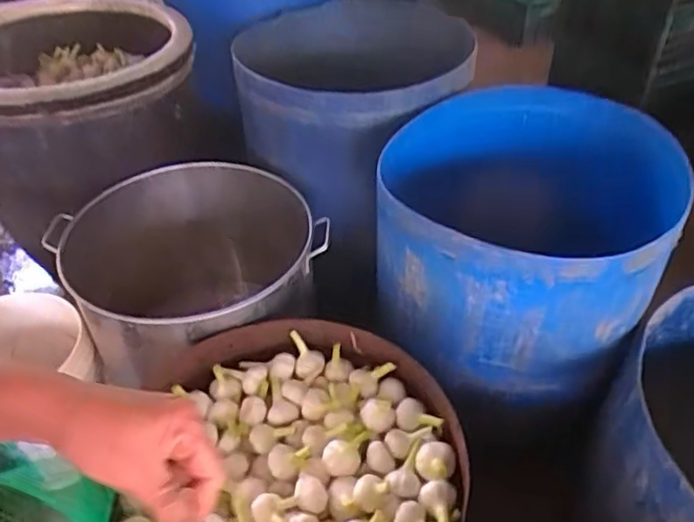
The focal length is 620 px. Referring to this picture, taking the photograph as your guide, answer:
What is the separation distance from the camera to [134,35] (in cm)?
131.9

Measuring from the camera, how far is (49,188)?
1.212 m

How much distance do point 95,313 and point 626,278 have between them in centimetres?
90.9

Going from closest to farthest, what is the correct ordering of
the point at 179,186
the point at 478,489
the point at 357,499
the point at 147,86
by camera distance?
the point at 357,499 → the point at 147,86 → the point at 478,489 → the point at 179,186

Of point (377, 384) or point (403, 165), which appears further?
point (403, 165)

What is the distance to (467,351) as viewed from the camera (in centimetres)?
118.3

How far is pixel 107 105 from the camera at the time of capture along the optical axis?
113.0 centimetres

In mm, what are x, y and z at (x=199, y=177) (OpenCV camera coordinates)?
(-334, -189, 1395)

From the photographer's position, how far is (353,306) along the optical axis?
1485mm

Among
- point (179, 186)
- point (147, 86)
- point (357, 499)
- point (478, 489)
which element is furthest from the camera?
point (179, 186)

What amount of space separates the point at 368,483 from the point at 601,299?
1.597ft

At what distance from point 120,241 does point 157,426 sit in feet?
3.747

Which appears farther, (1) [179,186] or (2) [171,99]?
(1) [179,186]

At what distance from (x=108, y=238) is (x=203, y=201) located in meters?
0.235

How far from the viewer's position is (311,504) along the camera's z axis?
985mm

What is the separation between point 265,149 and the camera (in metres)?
1.360

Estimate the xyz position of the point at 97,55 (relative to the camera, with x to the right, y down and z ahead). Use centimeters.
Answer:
(-55.2, -45.5, 136.5)

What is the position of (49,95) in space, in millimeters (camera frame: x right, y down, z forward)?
(-549, -306, 1137)

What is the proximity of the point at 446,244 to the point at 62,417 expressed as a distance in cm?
76.3

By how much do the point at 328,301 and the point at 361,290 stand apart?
3.90 inches

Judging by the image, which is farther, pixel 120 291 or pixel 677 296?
pixel 120 291

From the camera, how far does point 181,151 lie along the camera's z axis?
1370 millimetres

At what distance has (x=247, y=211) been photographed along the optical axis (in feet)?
4.610
